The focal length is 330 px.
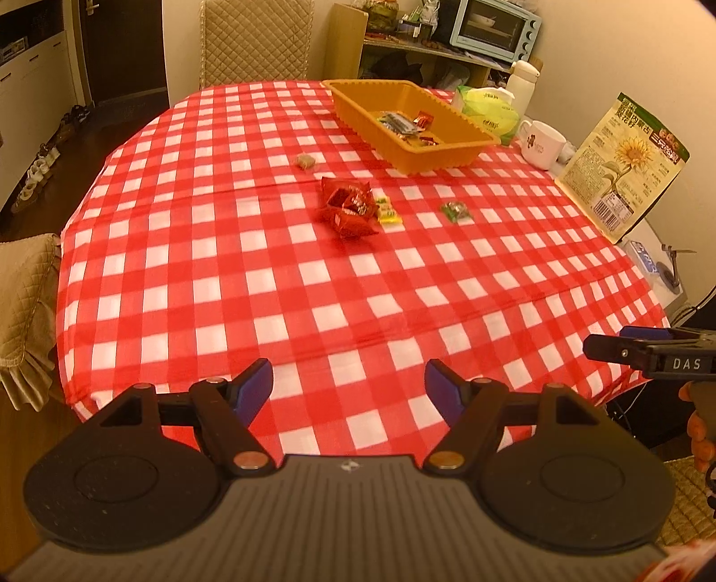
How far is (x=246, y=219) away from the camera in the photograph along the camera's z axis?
1.228ft

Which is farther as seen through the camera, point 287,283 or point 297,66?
point 297,66

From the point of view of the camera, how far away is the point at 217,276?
1.049ft

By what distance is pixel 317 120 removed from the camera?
0.556 metres

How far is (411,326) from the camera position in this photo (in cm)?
31.5

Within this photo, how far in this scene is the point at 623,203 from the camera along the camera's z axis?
45.5 cm

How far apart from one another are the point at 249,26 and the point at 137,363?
1.249 metres

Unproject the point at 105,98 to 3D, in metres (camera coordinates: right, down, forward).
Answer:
(-2.300, -1.743, 2.138)

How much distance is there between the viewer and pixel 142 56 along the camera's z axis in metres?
1.966

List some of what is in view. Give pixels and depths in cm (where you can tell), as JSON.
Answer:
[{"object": "green sweet", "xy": [456, 211], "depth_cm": 42.7}, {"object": "checked tablecloth", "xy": [223, 291], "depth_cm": 31.1}, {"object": "orange tray", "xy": [429, 158]}, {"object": "small brown sweet", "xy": [305, 161], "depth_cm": 44.7}, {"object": "yellow packet", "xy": [388, 211], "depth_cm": 40.2}]

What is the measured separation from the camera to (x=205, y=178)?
0.415 m

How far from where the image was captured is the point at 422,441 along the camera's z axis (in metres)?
0.251

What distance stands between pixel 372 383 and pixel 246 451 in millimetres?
224

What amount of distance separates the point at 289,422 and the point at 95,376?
186mm

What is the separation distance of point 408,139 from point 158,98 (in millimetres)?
2757

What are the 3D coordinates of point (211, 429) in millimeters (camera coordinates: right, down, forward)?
(-33, 35, 69)

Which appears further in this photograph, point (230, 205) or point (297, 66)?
point (297, 66)

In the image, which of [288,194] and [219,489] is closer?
[219,489]
